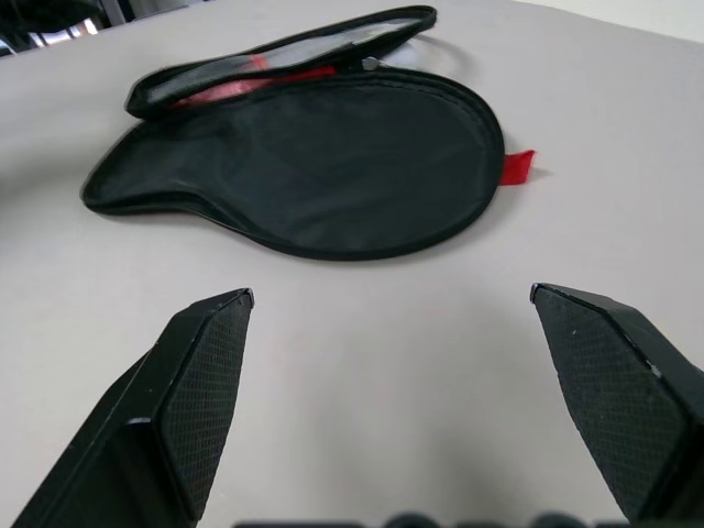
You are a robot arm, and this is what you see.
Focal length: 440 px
If you measured from the camera, how much farther would the point at (x=334, y=130) be than the point at (x=569, y=350)?
a: 106mm
b: 461mm
c: 221mm
c

i need the depth for the point at (x=505, y=220)
a: 238mm
b: 150mm
c: 379mm
a

I want to know how far the point at (x=334, y=130) is from the case near (x=320, y=166).
a: 22mm
b: 44mm
c: 89mm
d: 11mm
b

How far is the point at (x=505, y=220) away from the point at (x=91, y=311)?
a: 107mm
b: 226mm
b

How far is the case near (x=320, y=166) from me, looking through this camera?
a: 282mm
b: 162mm
a

Estimate how far from the lens the point at (x=661, y=491) is.
a: 30mm
b: 62mm
b

